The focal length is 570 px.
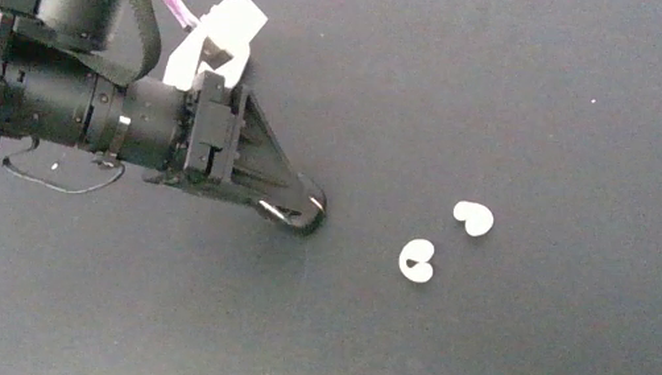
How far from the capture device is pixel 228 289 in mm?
410

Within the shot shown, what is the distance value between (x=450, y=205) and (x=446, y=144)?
56 mm

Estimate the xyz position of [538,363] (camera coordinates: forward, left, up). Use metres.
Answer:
(0.347, -0.125, -0.107)

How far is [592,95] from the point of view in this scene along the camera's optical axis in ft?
1.511

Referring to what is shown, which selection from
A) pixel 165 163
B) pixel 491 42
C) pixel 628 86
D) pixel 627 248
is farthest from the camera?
pixel 491 42

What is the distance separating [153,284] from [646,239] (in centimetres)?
34.6

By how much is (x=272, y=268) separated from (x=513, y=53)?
27.5 cm

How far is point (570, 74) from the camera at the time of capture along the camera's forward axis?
0.476 meters

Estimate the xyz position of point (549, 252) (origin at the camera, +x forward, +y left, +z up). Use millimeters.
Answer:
(388, -145, -44)

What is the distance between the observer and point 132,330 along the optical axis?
1.322 feet

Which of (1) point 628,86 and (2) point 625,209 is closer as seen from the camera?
(2) point 625,209

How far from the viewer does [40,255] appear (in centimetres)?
45.7

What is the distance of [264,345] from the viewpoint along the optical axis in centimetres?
38.1

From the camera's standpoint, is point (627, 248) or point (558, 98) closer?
point (627, 248)

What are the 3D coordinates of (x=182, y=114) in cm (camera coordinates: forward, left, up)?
(34.5, 9.1, 4.4)

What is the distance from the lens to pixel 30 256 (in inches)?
18.01

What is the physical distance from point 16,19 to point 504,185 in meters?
0.328

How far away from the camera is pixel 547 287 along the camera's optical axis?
0.374 m

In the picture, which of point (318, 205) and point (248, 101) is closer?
point (248, 101)

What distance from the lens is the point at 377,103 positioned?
492 millimetres

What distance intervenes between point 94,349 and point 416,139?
11.50 inches

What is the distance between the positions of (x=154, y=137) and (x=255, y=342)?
0.500 feet

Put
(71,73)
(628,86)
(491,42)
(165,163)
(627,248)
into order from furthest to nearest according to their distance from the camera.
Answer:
1. (491,42)
2. (628,86)
3. (627,248)
4. (165,163)
5. (71,73)
